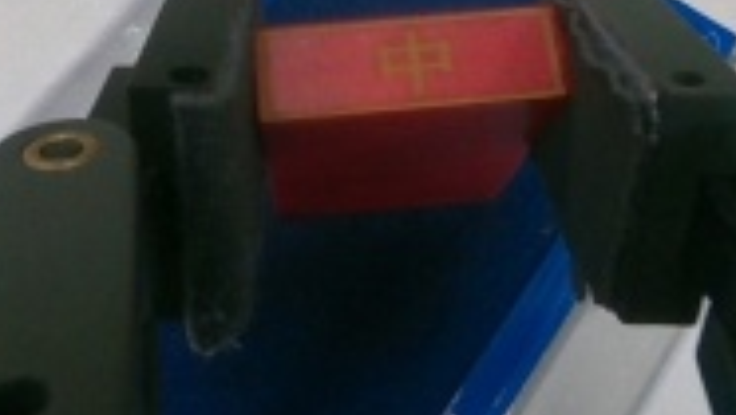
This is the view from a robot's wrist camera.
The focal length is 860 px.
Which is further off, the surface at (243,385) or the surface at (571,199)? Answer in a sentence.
The surface at (243,385) sits farther back.
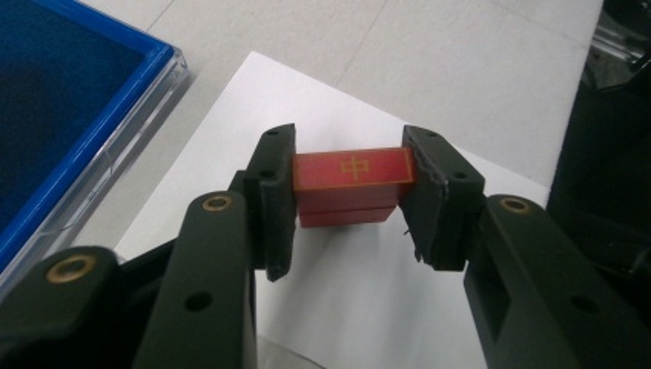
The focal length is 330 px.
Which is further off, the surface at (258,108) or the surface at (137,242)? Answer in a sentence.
The surface at (258,108) sits farther back.
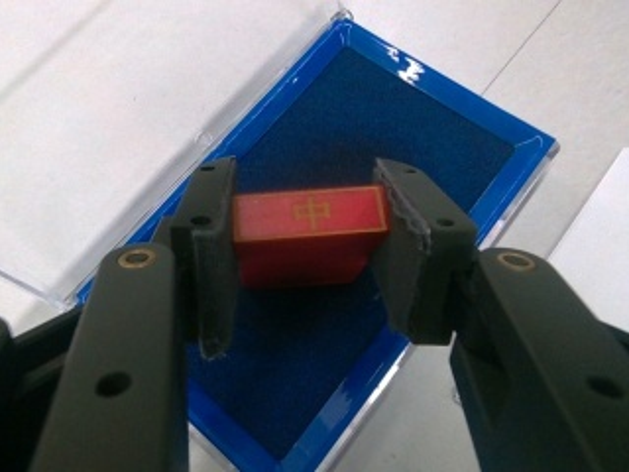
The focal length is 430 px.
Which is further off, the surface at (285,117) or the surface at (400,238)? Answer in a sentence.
The surface at (285,117) sits farther back.
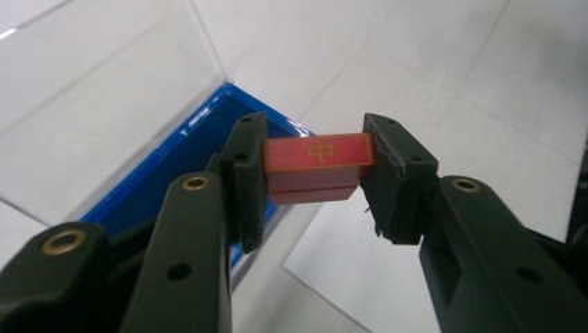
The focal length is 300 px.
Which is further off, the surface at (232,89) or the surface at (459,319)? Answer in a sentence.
The surface at (232,89) sits farther back.
